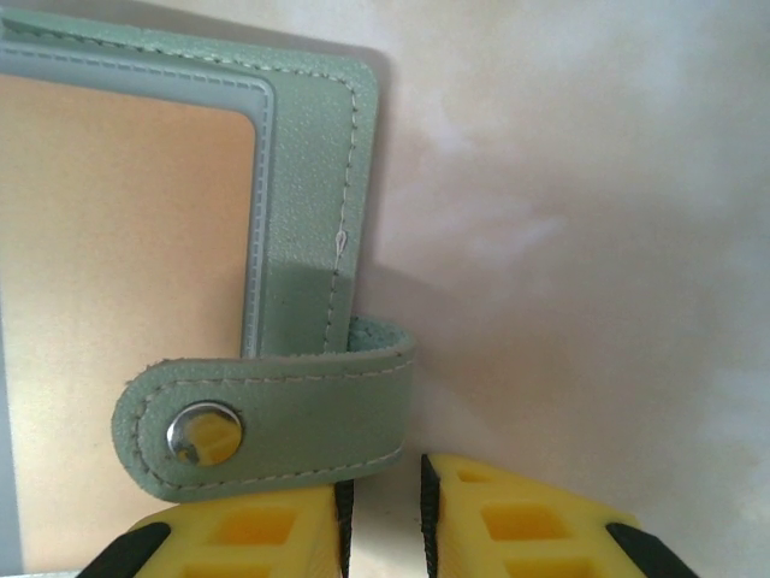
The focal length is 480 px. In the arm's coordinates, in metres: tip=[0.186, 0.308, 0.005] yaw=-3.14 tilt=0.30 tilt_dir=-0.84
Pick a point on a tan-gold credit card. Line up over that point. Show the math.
Tan-gold credit card: pixel (126, 189)
Where the gripper would land: (388, 473)
Error right in the picture ≈ -0.040 m
Error up in the picture ≈ 0.055 m
Picture right, in the arm's axes = (cos(yaw), sin(yaw)) = (cos(-3.14), sin(-3.14)) = (-1.000, -0.002)
Picture up, in the arm's axes = (-sin(yaw), cos(yaw)) = (0.002, -1.000)
Move = error right · picture right + error up · picture up = -0.040 · (-1.000, -0.002) + 0.055 · (0.002, -1.000) = (0.040, -0.055) m
Goal = tip + move = (0.186, 0.308) + (0.040, -0.055) = (0.226, 0.253) m
Distance to move = √(0.040² + (-0.055)²) = 0.068 m
Lined up to begin with (within 0.02 m)? 0.068 ≥ 0.02, so no
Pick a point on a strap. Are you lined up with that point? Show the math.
Strap: pixel (335, 408)
Where the gripper would land: (388, 473)
Error right in the picture ≈ -0.004 m
Error up in the picture ≈ 0.024 m
Picture right, in the arm's axes = (cos(yaw), sin(yaw)) = (cos(-3.14), sin(-3.14)) = (-1.000, -0.002)
Picture up, in the arm's axes = (-sin(yaw), cos(yaw)) = (0.002, -1.000)
Move = error right · picture right + error up · picture up = -0.004 · (-1.000, -0.002) + 0.024 · (0.002, -1.000) = (0.004, -0.024) m
Goal = tip + move = (0.186, 0.308) + (0.004, -0.024) = (0.190, 0.284) m
Distance to move = √(0.004² + (-0.024)²) = 0.024 m
Lined up (within 0.02 m)? 0.024 ≥ 0.02, so no
